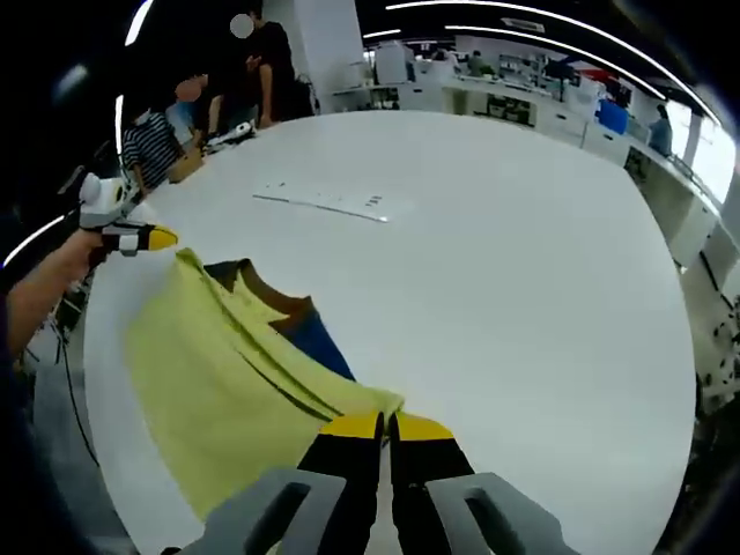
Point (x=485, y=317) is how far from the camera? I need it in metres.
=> 0.180 metres
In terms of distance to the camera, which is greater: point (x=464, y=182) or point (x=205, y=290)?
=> point (x=464, y=182)
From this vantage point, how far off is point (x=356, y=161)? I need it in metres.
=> 0.390 metres
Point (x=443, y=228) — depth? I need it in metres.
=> 0.248 metres
